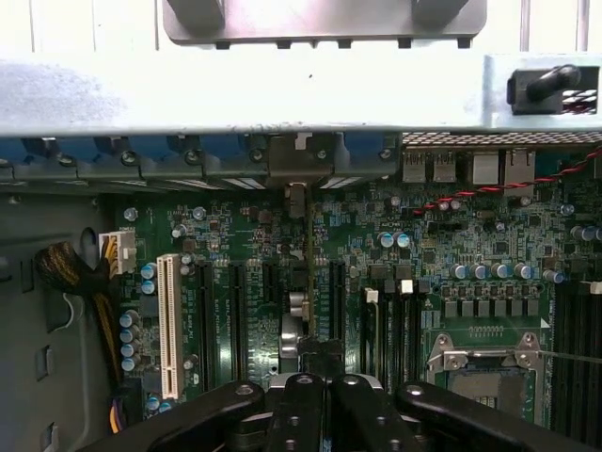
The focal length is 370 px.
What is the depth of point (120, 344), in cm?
22.8
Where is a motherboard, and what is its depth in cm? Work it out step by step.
Position in the image: (437, 294)
Endpoints: (120, 301), (555, 301)
Size in pixels = 555 − 120 = 435 px
True size ≈ 27.6 cm
Depth = focal length × true size ÷ size in pixels = 370 × 27.6 ÷ 435 = 23.5 cm
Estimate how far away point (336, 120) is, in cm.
7.7
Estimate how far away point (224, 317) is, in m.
0.23
